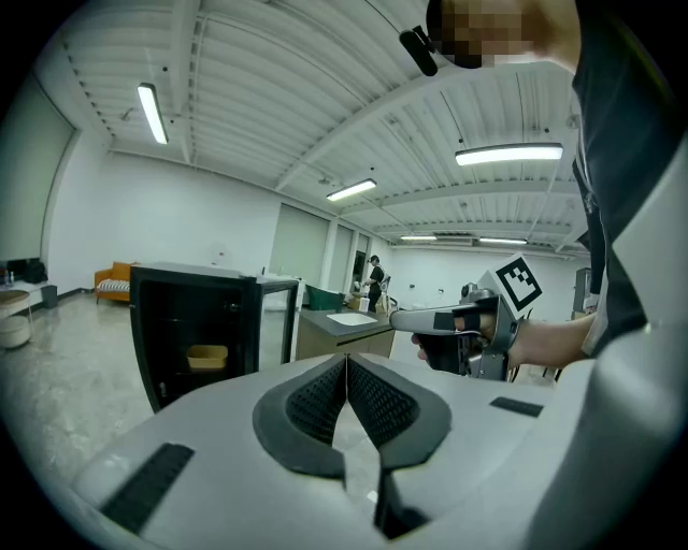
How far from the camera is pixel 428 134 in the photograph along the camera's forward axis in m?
1.449

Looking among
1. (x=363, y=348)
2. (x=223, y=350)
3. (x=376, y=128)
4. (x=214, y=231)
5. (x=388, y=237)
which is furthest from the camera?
(x=388, y=237)

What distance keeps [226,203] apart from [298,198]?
161.9 cm

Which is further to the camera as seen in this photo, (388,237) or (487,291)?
(388,237)

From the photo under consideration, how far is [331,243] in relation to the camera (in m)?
4.628

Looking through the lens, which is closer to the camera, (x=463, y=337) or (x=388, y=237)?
(x=463, y=337)

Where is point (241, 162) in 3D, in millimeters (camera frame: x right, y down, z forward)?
(-2020, -2171, 2473)

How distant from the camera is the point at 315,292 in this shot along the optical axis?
3.757m

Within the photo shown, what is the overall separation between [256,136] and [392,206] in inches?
114.70

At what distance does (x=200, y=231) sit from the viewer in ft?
8.174

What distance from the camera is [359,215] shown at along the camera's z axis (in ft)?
15.284

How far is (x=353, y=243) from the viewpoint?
522.8cm

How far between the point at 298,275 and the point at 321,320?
10.244 ft

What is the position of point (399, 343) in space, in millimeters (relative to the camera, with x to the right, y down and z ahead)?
(573, 735, 1592)

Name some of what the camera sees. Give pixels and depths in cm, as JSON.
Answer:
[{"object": "fridge", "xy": [199, 323], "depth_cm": 49.9}]

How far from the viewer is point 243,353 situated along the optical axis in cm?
45.5

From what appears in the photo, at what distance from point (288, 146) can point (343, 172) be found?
1035 millimetres

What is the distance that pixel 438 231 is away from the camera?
4.035m
